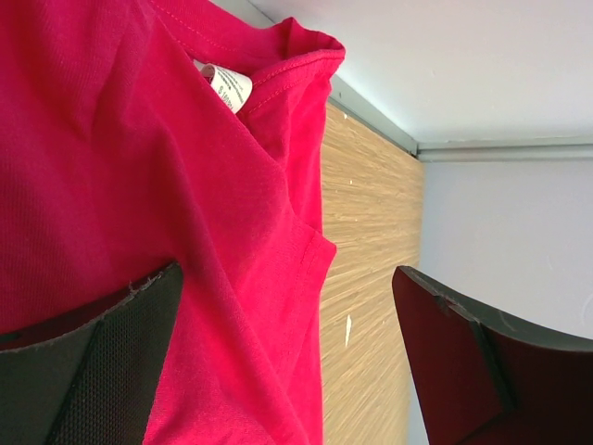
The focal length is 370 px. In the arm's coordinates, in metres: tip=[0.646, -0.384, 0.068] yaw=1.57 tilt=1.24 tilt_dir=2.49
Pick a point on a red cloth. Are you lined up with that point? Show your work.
Red cloth: pixel (132, 173)
Where the gripper would land if it went straight down: (249, 265)
Gap right in the picture ≈ -0.048 m
Gap up in the picture ≈ 0.036 m
Picture right, in the arm's axes = (cos(yaw), sin(yaw)) = (cos(1.57), sin(1.57)) = (0.001, 1.000)
Picture up, in the arm's axes = (-sin(yaw), cos(yaw)) = (-1.000, 0.001)
Move = gap right × picture right + gap up × picture up = -0.048 × (0.001, 1.000) + 0.036 × (-1.000, 0.001) = (-0.036, -0.048) m
Goal = tip + move = (0.646, -0.384) + (-0.036, -0.048) = (0.610, -0.432) m
Length of the move = √((-0.036)² + (-0.048)²) = 0.060 m
Lined up (within 0.02 m)? 0.060 ≥ 0.02, so no
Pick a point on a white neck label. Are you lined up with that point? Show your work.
White neck label: pixel (233, 87)
Where the gripper would land if it went straight down: (249, 265)
Gap right in the picture ≈ -0.008 m
Gap up in the picture ≈ 0.076 m
Picture right, in the arm's axes = (cos(yaw), sin(yaw)) = (cos(1.57), sin(1.57)) = (0.001, 1.000)
Picture up, in the arm's axes = (-sin(yaw), cos(yaw)) = (-1.000, 0.001)
Move = gap right × picture right + gap up × picture up = -0.008 × (0.001, 1.000) + 0.076 × (-1.000, 0.001) = (-0.076, -0.008) m
Goal = tip + move = (0.646, -0.384) + (-0.076, -0.008) = (0.570, -0.392) m
Length of the move = √((-0.076)² + (-0.008)²) = 0.076 m
Lined up (within 0.02 m)? 0.076 ≥ 0.02, so no
